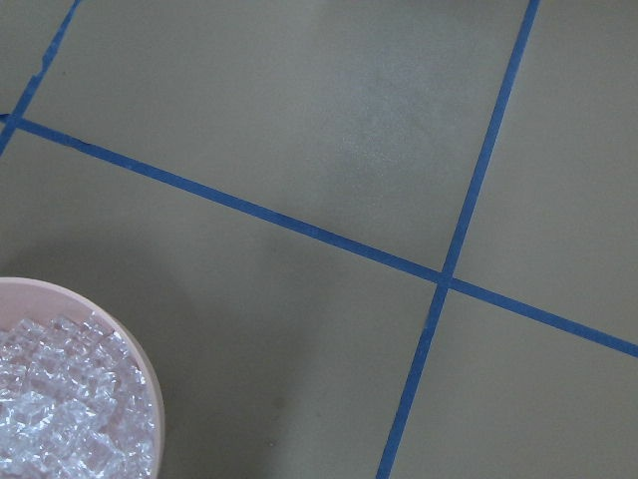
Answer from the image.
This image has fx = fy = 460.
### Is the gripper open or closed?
Can't tell; no gripper is clearly visible

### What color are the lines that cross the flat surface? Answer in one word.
Blue

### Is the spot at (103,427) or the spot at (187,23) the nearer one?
the spot at (103,427)

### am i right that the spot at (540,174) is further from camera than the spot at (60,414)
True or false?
true

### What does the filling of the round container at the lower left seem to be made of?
It seems to be made of clear, shiny pieces that look like ice or plastic.

